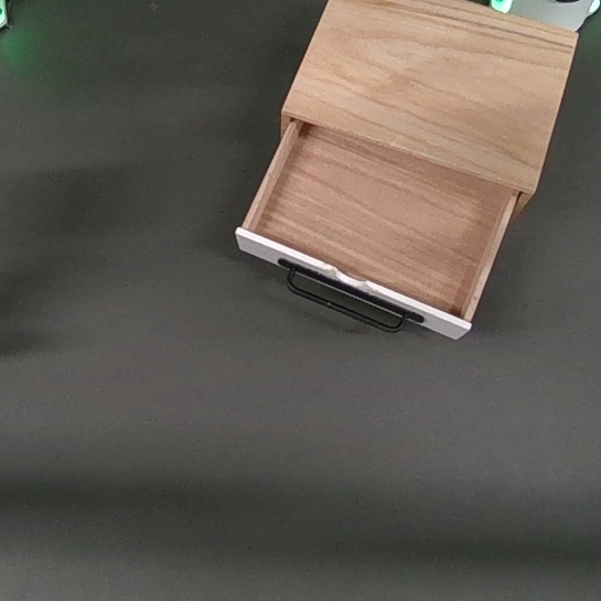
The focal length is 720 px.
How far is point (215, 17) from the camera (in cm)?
126.3
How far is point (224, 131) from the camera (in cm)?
119.2
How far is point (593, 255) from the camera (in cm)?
108.7
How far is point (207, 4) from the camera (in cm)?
126.8
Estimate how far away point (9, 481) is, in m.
1.01
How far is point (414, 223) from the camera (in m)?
0.99
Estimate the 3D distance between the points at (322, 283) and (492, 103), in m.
0.33
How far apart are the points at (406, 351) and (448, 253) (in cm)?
16.6
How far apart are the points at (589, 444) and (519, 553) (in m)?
0.18
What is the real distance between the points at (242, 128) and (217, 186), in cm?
11.2
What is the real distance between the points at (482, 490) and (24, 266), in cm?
74.4
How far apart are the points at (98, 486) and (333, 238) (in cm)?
47.7
